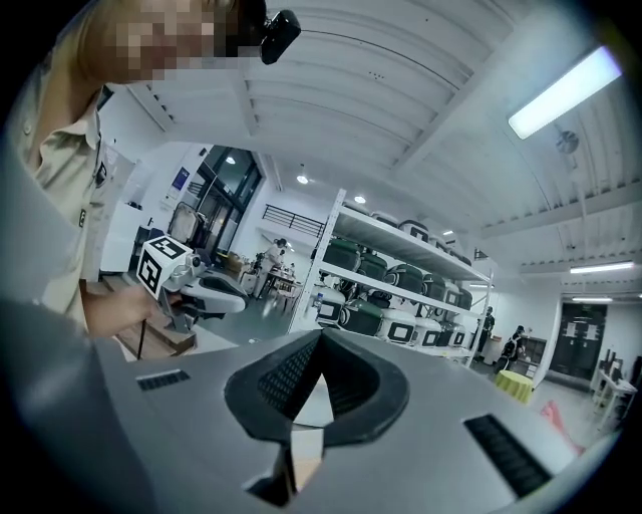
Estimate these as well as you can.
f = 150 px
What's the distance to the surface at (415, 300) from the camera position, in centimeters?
About 106.1 centimeters from the camera.

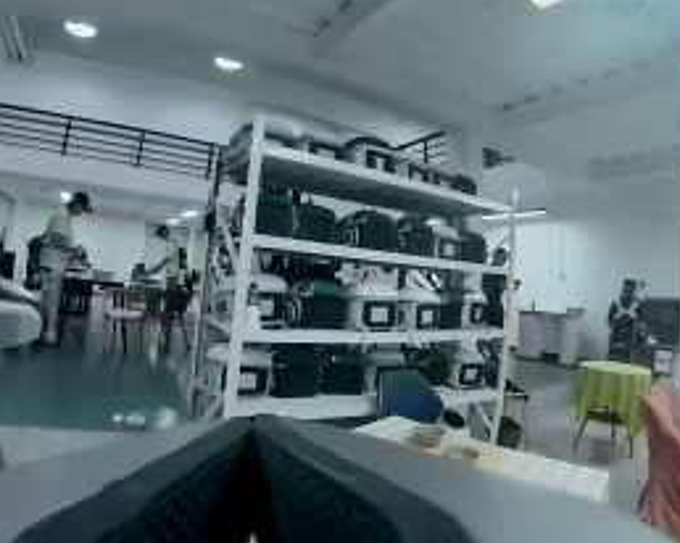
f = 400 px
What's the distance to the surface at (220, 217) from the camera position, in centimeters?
About 212.2 centimeters from the camera.

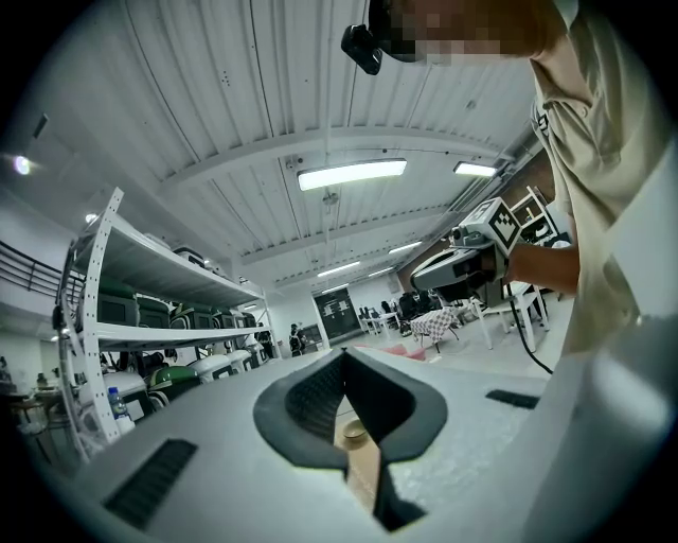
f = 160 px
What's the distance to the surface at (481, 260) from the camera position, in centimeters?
About 19.6 centimeters from the camera.

